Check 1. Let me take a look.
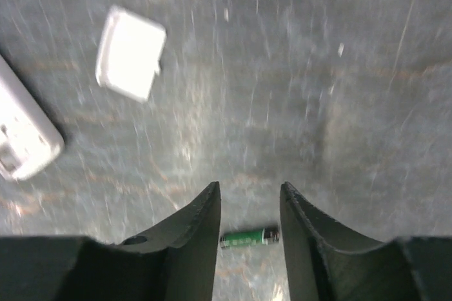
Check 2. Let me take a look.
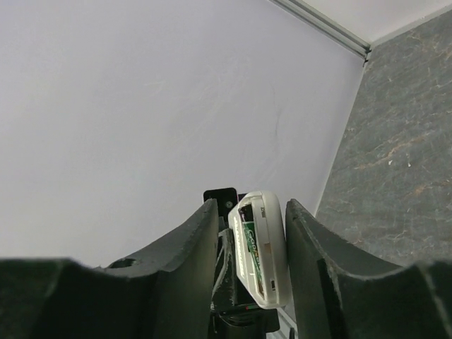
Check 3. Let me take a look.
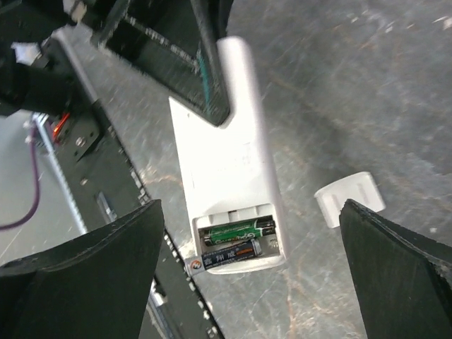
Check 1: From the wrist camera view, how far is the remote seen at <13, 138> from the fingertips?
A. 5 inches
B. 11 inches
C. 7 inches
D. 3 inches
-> C
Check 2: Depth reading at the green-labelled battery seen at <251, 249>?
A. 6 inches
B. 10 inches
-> A
